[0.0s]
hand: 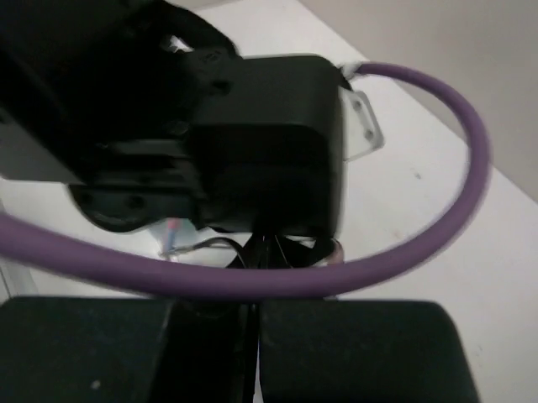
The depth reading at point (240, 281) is 0.071 metres.
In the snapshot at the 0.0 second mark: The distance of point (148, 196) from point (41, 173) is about 0.036 metres.
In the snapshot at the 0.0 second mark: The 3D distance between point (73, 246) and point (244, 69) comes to 0.079 metres.
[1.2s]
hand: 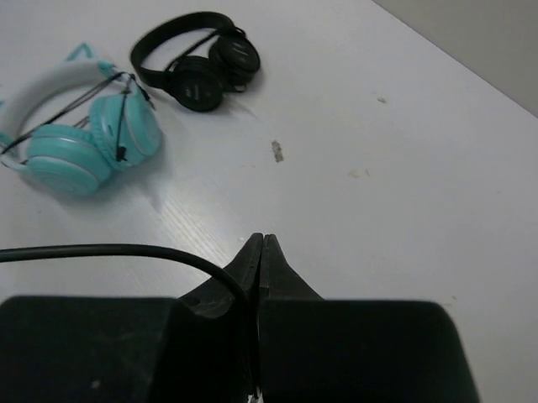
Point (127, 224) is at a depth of 0.372 metres.
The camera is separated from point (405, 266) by 0.359 metres.
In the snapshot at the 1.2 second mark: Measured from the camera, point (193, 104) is 0.421 metres away.
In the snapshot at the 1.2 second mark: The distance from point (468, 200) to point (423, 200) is 0.056 metres.
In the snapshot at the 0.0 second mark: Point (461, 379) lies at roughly 0.029 metres from the camera.
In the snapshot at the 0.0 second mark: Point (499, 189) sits 0.558 metres from the camera.
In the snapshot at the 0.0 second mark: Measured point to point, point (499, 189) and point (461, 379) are 0.644 metres apart.
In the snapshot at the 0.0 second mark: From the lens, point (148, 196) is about 0.129 metres away.
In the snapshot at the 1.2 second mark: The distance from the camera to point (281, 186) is 0.395 metres.
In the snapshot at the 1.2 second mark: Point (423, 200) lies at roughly 0.391 metres from the camera.
